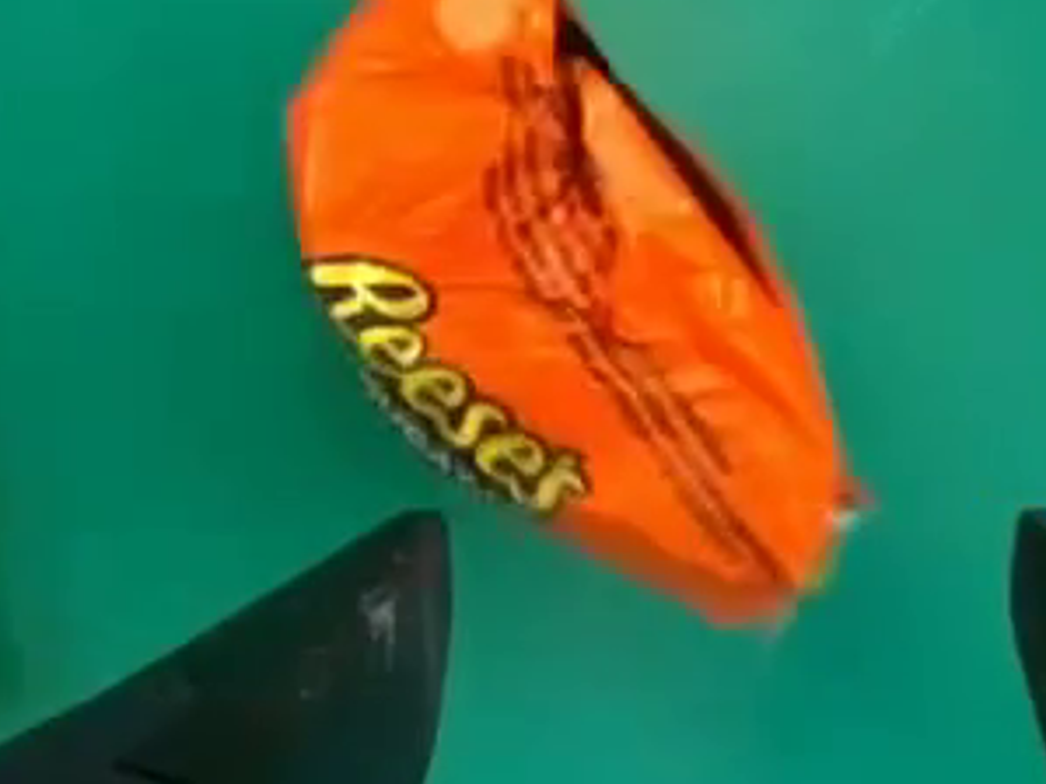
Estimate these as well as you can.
Input: the orange candy packet at 557,274 how wide
[inches] Digits only.
Output: 1.5
Input: The orange candy packet at 557,274 — how long is it? [inches] Digits only.
Output: 2.7
Input: From this vantage point, how far off is the orange candy packet at 557,274? [inches] Digits only.
Output: 4.0
